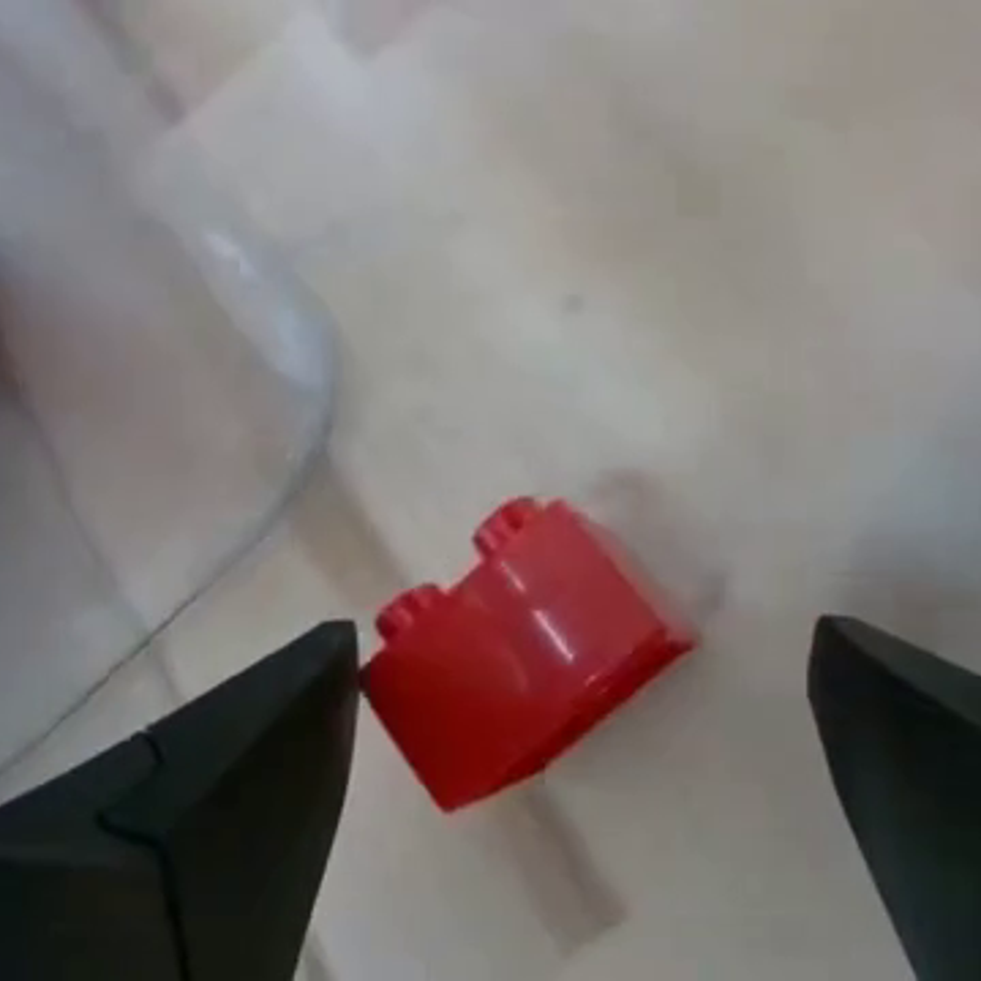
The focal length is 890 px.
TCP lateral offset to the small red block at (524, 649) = Left: 0.8 centimeters
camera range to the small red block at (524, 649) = 9.6 centimeters
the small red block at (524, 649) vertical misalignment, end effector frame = Up: 0.7 centimeters
